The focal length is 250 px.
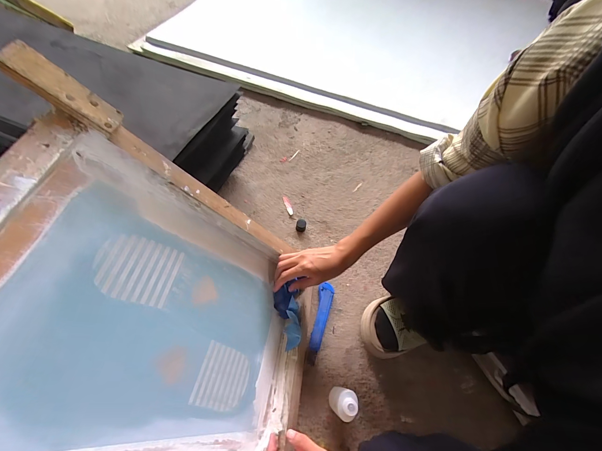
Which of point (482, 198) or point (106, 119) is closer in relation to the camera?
point (482, 198)

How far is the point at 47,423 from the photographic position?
8.74 inches

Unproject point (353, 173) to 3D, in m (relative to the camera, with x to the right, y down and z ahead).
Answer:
(0.150, -0.151, 0.729)

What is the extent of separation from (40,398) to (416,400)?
0.526 metres

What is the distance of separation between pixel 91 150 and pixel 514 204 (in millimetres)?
414

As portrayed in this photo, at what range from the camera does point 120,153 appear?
286mm

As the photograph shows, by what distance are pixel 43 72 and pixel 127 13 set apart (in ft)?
4.258

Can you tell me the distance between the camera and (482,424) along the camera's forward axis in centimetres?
45.2

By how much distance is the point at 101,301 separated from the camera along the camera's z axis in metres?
0.271

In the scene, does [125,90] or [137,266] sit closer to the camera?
[137,266]

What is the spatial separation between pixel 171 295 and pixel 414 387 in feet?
1.495

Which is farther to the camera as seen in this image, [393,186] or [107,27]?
[107,27]

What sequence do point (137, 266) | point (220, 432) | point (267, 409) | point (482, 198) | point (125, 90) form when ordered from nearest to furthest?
point (482, 198) < point (137, 266) < point (220, 432) < point (267, 409) < point (125, 90)

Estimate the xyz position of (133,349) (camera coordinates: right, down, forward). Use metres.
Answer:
(-0.188, 0.139, 0.285)

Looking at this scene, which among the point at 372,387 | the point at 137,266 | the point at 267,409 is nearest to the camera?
the point at 137,266

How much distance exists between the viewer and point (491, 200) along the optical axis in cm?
20.9

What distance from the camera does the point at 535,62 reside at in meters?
0.191

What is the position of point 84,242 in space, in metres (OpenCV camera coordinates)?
(-0.230, 0.018, 0.269)

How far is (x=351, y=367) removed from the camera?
47.7 centimetres

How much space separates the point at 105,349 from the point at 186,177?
0.703 ft

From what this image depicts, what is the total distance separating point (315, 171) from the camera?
28.54 inches

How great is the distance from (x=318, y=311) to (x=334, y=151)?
0.479 m

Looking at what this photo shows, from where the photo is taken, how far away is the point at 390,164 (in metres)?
0.752
